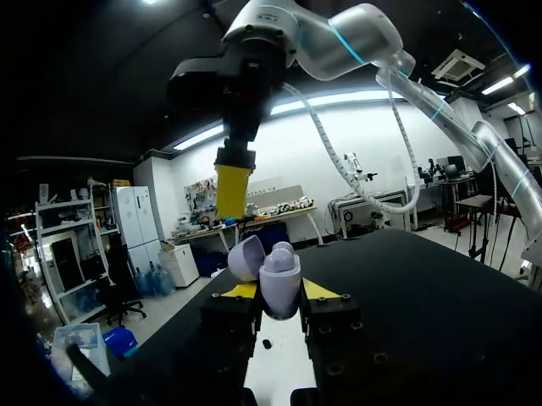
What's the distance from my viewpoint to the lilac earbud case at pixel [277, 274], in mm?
around 90 millimeters
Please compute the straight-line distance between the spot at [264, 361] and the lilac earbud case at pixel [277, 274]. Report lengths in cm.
around 18.5 centimeters
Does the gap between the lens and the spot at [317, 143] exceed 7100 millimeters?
nope
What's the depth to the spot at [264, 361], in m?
around 0.173 meters
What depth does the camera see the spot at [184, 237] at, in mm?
around 2745 millimeters
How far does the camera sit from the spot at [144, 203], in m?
around 2.664 meters
